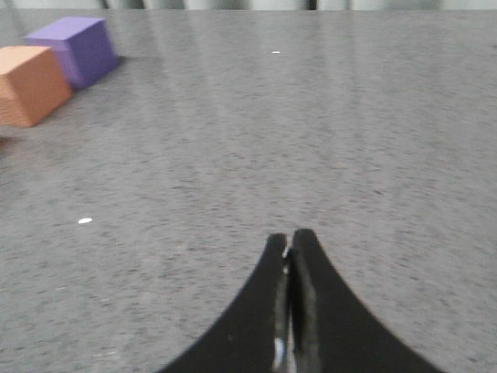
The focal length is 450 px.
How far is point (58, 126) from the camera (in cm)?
44.6
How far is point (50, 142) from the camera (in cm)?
42.3
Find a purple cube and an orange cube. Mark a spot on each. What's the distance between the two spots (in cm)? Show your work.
Purple cube: at (79, 43), depth ≈ 49.2 cm
Orange cube: at (35, 87), depth ≈ 45.0 cm
Gap across the image ≈ 5.8 cm
Depth gap = 49.2 − 45.0 = 4.2 cm
Distance = √(gap across the image² + depth gap²) = √(5.8² + 4.2²) = 7.2 cm
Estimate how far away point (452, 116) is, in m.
0.384
